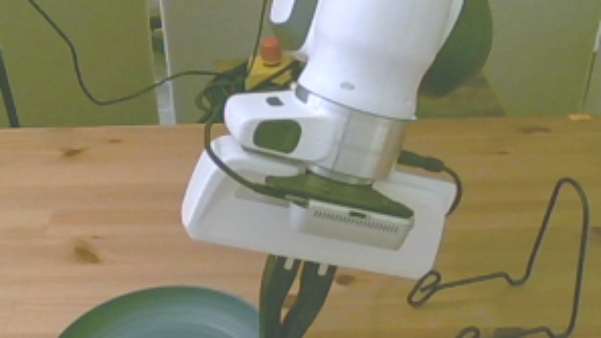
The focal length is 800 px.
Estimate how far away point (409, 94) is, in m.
0.54
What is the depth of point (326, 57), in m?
0.54
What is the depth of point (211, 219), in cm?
56.6
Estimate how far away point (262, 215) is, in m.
0.57
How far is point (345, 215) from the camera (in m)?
0.59
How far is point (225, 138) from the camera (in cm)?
56.7
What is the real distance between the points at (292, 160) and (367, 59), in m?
0.09
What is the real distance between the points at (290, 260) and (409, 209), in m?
0.10
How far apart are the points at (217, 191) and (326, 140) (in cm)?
8.4
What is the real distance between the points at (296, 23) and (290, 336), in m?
0.24
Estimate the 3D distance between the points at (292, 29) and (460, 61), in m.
0.14
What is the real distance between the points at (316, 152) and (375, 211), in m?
0.08
